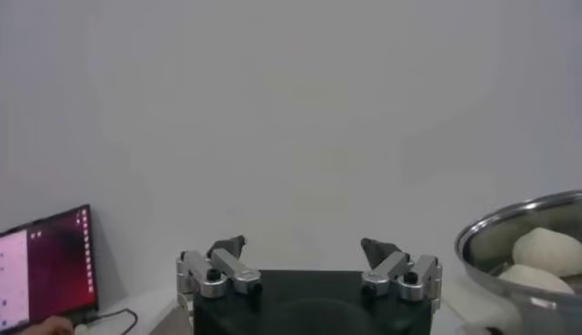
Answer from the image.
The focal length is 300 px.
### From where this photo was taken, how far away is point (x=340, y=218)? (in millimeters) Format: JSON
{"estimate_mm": 668}

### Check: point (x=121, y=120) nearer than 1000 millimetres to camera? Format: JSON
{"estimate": true}

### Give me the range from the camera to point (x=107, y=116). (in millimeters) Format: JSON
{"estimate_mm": 731}

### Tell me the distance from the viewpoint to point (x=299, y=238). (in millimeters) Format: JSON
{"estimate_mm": 681}

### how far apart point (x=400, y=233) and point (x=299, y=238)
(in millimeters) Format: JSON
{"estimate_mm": 222}

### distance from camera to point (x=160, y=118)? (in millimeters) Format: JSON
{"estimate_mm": 714}

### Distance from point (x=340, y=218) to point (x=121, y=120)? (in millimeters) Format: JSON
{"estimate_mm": 577}

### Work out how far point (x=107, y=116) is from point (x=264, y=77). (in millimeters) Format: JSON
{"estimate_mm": 403}

